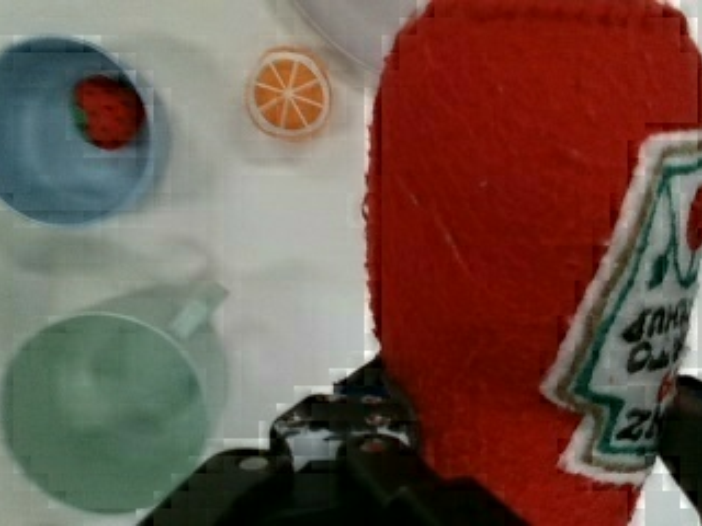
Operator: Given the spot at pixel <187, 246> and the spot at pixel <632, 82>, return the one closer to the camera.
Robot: the spot at pixel <632, 82>
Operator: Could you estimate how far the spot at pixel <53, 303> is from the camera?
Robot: 44.9 centimeters
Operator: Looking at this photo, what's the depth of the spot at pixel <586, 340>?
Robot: 11.5 centimeters
